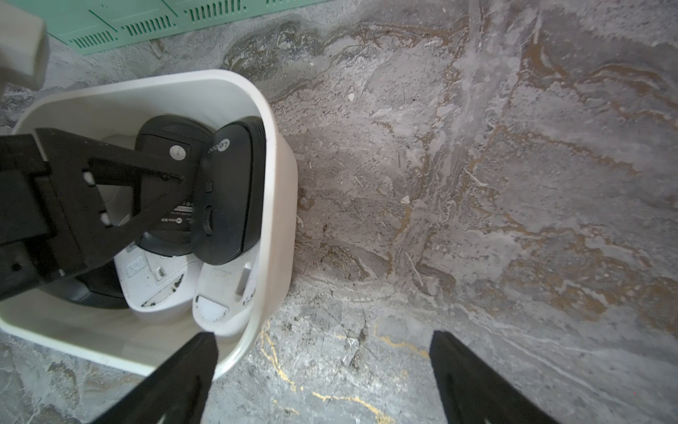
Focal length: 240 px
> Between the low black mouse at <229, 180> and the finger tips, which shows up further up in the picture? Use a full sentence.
In the picture, the low black mouse at <229, 180> appears further up.
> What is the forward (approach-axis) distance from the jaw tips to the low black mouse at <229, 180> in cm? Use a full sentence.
Only counting the approach direction, the low black mouse at <229, 180> is forward of the fingertip plane by 8.3 cm.
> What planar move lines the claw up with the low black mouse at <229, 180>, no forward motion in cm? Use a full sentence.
The lateral and vertical move bringing the gripper in line with the low black mouse at <229, 180> is 6.4 cm left and 3.4 cm up.
